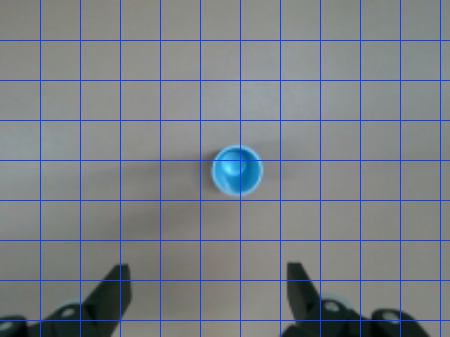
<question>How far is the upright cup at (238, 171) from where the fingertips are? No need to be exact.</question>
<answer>14 inches</answer>
